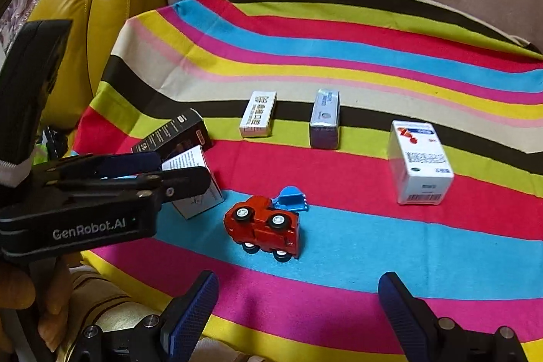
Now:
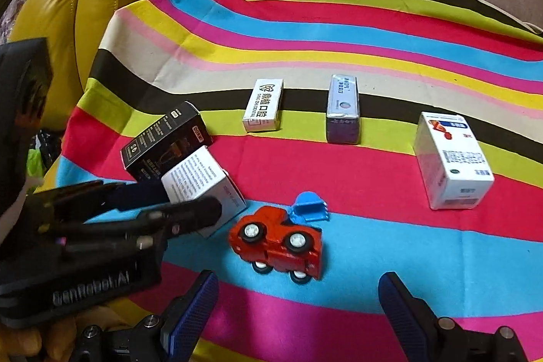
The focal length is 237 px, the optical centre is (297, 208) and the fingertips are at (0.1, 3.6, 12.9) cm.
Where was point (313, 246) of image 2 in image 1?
[290, 224]
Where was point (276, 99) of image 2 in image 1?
[269, 109]
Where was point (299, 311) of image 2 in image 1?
[279, 284]
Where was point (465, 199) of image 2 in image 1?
[428, 195]
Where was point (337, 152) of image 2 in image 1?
[318, 156]
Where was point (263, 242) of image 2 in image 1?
[251, 221]
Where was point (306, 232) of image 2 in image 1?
[285, 215]
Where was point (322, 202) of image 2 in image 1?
[302, 194]
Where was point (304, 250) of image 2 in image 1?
[283, 228]
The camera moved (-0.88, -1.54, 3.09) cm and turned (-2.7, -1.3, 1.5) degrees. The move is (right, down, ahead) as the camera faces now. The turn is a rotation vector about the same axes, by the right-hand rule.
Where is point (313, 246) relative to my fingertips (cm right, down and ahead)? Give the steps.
Same point in image 1: (290, 224)
Lens distortion: small
Without the rotation = (290, 224) rotated by (2.7, 1.3, -1.5) degrees = (296, 213)
Shift in y = 213 − 246 = -33 px
Pixels from centre = 213 − 208 = 5 px
Depth = (focal length × move down − pixels from centre × move ahead) ÷ shift = (237 × (-1.54) − 5 × 3.09) ÷ (-33) = (-364.98 − 15.45) ÷ (-33) = -380.43 ÷ (-33) = 11.5 cm
Right of the camera = (x − centre x) × depth ÷ focal length = (313 − 297) × 11.5 ÷ 237 = 0.8 cm
Down from the camera = (y − centre y) × depth ÷ focal length = (246 − 208) × 11.5 ÷ 237 = 1.8 cm
Offset = (right, down, depth) − fingertips = (0.8, 1.8, 11.5) − (0.1, 3.6, 12.9) = (0.7, -1.8, -1.4) cm
Would closing now pinch that exact spot? no
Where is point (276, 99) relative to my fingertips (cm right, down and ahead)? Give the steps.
Same point in image 1: (269, 109)
Lens distortion: small
Without the rotation = (269, 109) rotated by (2.7, 1.3, -1.5) degrees = (271, 97)
Shift in x = 271 − 276 = -5 px, too small to triangulate
Estimated depth ≈ 21.4 cm
Right of the camera ≈ -2.1 cm
Down from the camera ≈ -10.6 cm
Offset = (right, down, depth) − fingertips = (-2.1, -10.6, 21.4) − (0.1, 3.6, 12.9) = (-2.2, -14.2, 8.5) cm
Would closing now pinch that exact spot? no
